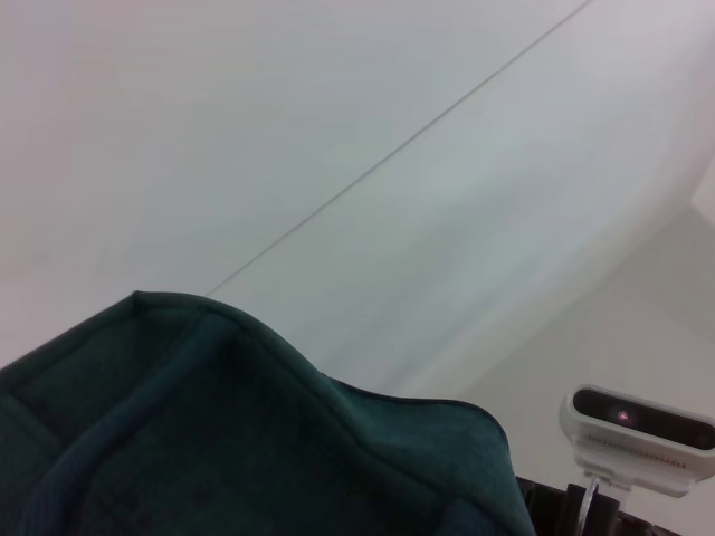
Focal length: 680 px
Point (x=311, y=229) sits 65.3cm from the camera.
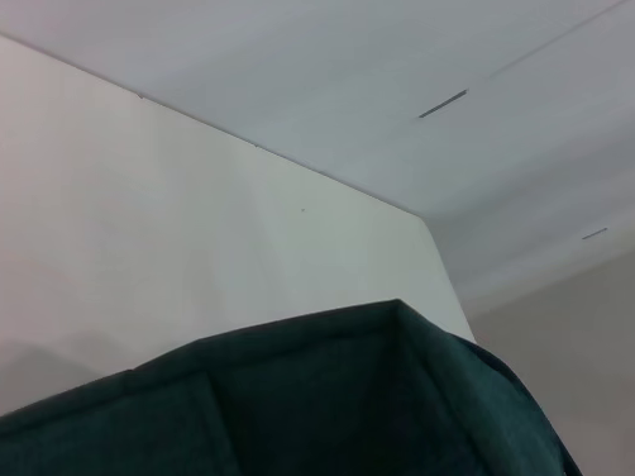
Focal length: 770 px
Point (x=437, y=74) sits 58.2cm from the camera.
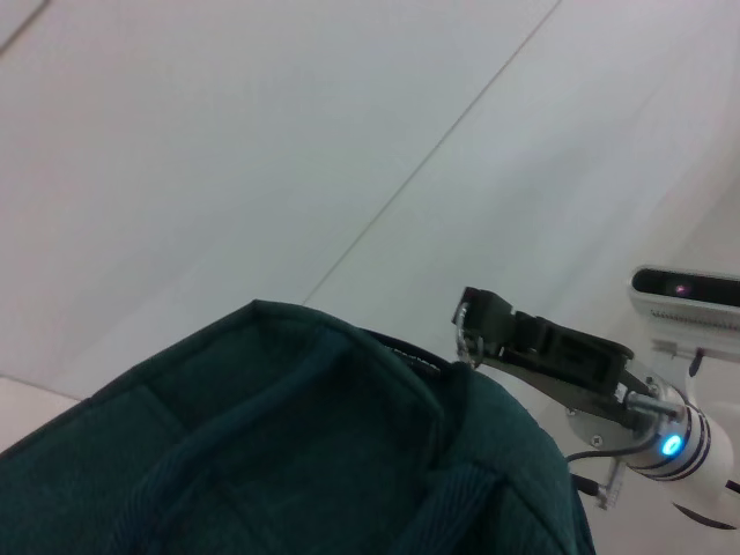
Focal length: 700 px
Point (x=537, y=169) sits 86.2cm from the camera.
